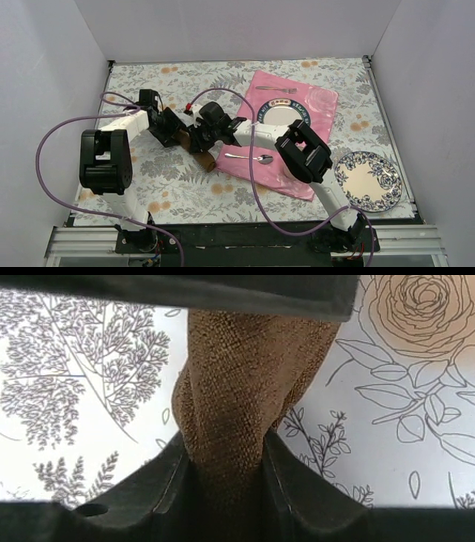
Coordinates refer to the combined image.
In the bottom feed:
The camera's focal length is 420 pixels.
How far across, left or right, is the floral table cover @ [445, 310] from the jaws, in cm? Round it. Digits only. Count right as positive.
7
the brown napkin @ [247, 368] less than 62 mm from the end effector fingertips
Yes
